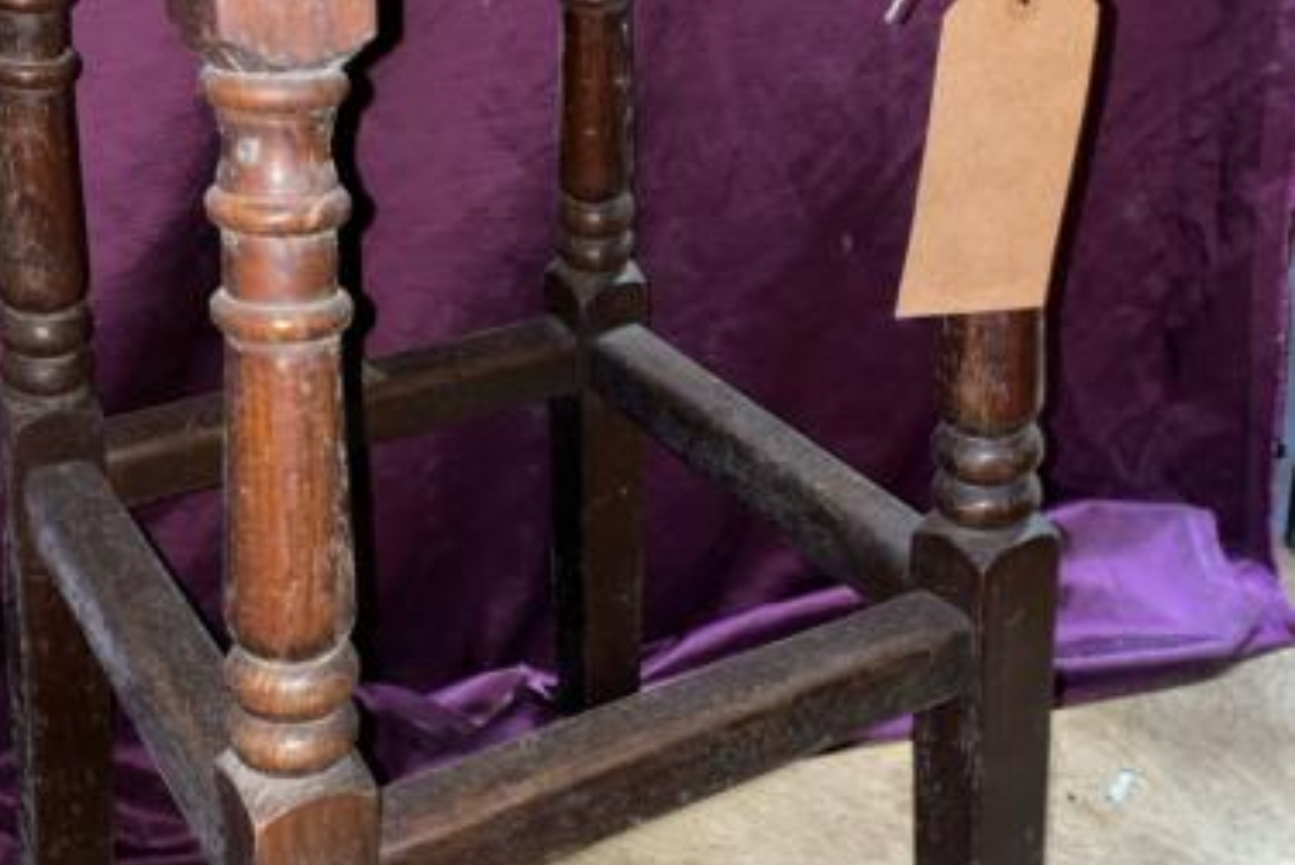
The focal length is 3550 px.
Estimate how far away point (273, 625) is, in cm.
103.8
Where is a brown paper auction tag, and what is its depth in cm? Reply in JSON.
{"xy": [1000, 143], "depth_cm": 111.5}
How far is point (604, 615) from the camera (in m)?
1.51
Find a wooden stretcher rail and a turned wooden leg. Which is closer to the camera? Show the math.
Wooden stretcher rail: at (659, 752), depth: about 112.6 cm
Turned wooden leg: at (280, 442), depth: about 101.8 cm
Depths: 101.8 < 112.6
Closer to the camera: turned wooden leg
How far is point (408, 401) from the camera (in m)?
1.38
